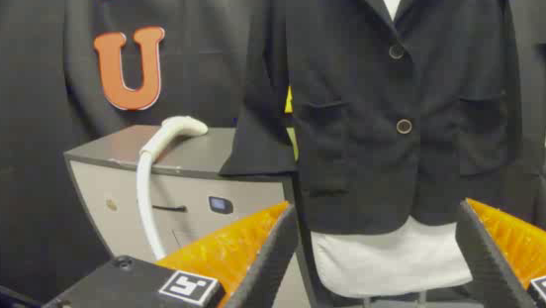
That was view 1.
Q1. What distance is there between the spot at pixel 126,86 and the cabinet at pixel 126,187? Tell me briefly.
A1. About 54.6 centimeters.

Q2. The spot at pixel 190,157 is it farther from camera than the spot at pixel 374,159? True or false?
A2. true

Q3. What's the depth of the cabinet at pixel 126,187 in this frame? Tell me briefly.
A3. Its depth is about 62.2 centimeters.

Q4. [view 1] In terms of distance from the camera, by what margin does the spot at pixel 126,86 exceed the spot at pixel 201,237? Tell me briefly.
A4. 38.3 centimeters behind.

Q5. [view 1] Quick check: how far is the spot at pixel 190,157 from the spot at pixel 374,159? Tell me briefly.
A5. I get 35.5 centimeters.

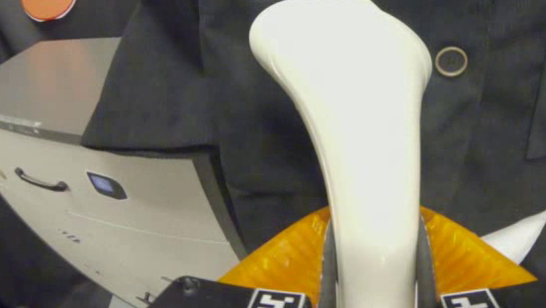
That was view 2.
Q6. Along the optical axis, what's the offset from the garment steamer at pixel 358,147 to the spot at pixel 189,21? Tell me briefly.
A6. 14.3 centimeters more distance.

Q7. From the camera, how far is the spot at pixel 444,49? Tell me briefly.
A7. Roughly 16.7 centimeters from the viewpoint.

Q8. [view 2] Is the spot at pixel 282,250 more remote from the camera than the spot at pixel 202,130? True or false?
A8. false

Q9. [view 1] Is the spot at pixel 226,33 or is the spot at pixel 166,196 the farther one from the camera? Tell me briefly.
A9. The spot at pixel 226,33, it's more distant.

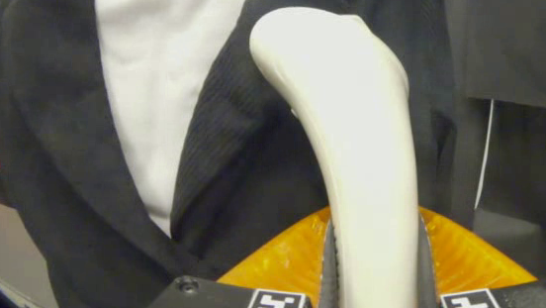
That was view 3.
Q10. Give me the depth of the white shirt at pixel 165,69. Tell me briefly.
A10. The white shirt at pixel 165,69 sits about 18.7 centimeters away.

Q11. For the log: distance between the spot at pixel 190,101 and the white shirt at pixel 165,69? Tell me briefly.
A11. Roughly 2.8 centimeters.

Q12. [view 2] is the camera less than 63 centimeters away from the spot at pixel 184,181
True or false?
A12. true

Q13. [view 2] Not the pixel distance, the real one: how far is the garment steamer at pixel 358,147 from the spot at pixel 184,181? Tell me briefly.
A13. Close to 22.5 centimeters.

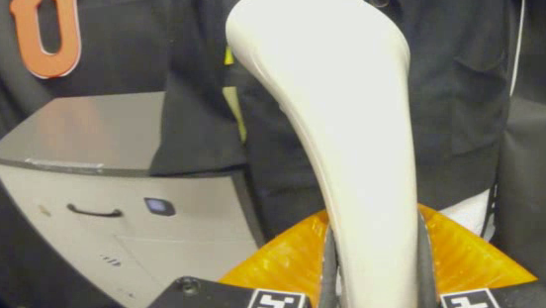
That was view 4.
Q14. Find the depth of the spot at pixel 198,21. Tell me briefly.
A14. 35.8 centimeters, roughly.

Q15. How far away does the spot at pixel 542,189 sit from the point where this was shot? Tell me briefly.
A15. I'd estimate 79.5 centimeters.

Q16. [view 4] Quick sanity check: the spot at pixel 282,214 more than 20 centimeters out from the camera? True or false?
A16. true

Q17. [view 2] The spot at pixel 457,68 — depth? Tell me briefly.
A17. The depth is 17.2 centimeters.

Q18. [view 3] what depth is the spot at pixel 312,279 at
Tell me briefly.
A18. Maybe 9.2 centimeters.

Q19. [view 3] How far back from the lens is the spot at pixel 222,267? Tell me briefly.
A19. It's roughly 20.7 centimeters from the lens.

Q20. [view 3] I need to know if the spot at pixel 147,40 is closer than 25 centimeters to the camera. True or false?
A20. true

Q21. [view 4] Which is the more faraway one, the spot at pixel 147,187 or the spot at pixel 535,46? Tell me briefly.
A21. The spot at pixel 535,46 is further away.

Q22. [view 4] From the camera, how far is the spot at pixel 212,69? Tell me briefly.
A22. Maybe 39.2 centimeters.

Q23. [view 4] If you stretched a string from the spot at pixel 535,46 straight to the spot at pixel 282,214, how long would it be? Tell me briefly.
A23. Around 93.8 centimeters.

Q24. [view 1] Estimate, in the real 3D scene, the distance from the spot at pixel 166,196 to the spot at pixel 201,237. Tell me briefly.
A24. Around 11.3 centimeters, point to point.

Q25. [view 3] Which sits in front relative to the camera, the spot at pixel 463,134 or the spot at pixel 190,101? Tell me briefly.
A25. I'd say the spot at pixel 190,101.

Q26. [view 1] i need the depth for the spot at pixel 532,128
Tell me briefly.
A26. Roughly 84.2 centimeters from the viewpoint.

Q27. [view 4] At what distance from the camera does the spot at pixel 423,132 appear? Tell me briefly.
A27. That's 34.6 centimeters.

